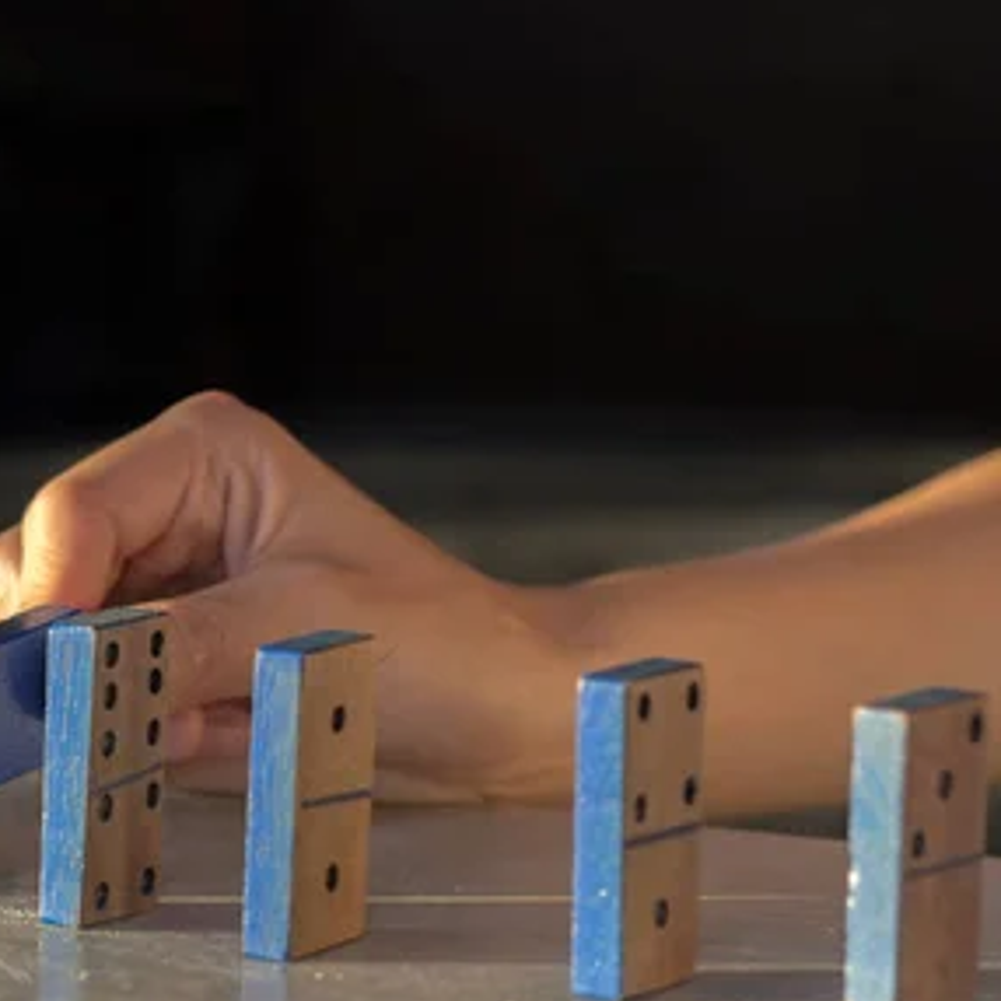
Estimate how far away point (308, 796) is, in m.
0.797
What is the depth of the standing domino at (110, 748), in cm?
81.8
